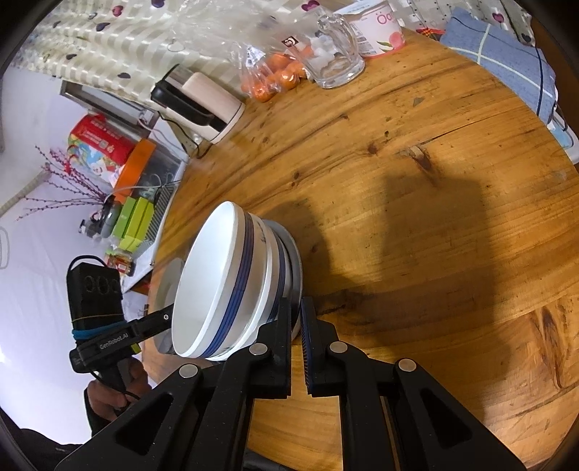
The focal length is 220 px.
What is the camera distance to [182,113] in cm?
38.8

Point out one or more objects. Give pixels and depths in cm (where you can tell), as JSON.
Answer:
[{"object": "glass mug", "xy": [334, 54]}, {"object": "blue cloth", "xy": [507, 58]}, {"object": "yogurt tub", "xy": [376, 28]}, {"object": "kettle", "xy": [203, 105], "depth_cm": 43.5}, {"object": "small grey plate", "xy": [295, 261], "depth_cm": 14.3}]

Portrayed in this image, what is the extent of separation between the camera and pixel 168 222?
572mm

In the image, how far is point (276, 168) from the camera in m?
0.27

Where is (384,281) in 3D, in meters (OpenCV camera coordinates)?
(0.062, 0.023, 0.135)

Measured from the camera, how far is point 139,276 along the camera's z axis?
2.331ft

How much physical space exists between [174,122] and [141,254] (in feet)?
1.73

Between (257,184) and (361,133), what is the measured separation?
0.15 meters

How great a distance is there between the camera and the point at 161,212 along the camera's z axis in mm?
673

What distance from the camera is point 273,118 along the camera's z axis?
35.0 cm

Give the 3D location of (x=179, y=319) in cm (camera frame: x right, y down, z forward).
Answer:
(-9.0, 6.1, 16.0)

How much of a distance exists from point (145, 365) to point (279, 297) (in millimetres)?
505

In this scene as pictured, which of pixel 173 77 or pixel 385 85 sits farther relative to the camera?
pixel 173 77

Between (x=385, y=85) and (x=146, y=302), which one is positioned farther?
(x=146, y=302)

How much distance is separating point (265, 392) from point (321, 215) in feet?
0.51

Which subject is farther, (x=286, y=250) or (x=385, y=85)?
(x=385, y=85)

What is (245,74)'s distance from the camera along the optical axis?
367 millimetres

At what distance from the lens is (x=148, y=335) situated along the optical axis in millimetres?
156
